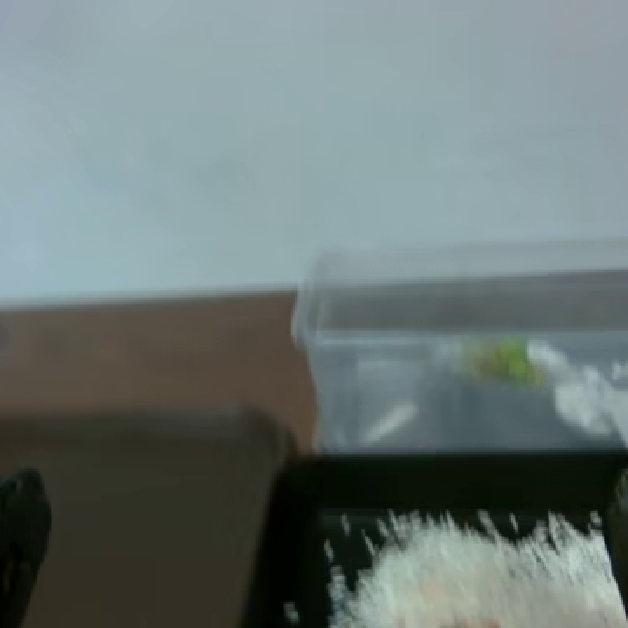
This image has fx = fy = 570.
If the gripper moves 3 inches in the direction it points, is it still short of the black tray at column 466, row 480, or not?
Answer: Yep
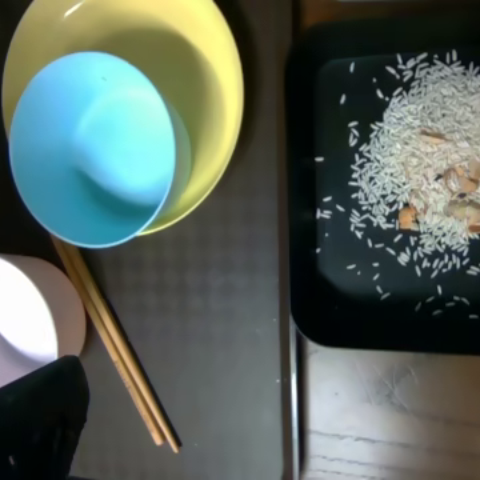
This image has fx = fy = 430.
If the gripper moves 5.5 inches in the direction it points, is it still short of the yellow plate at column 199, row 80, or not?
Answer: Yep
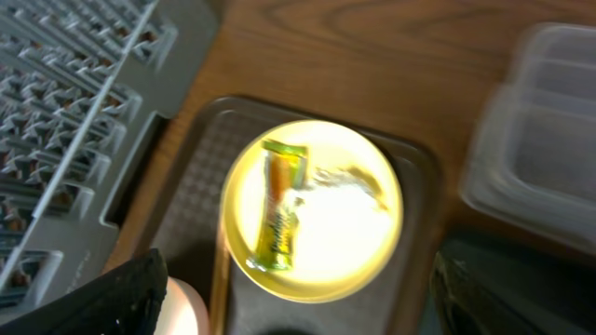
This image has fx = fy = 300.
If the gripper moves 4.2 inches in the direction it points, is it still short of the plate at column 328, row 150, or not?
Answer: Yep
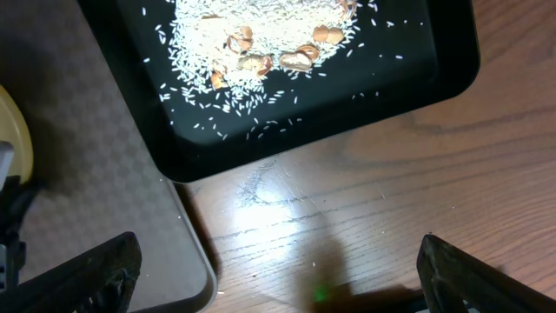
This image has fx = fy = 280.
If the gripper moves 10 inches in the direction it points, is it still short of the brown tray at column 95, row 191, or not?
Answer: Nope
